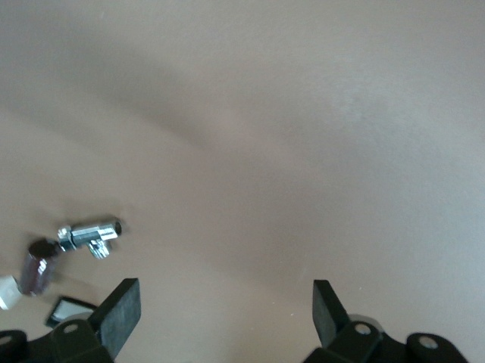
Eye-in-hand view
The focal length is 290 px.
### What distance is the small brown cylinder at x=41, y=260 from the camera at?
0.295 metres.

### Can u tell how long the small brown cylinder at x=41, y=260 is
0.065 metres.

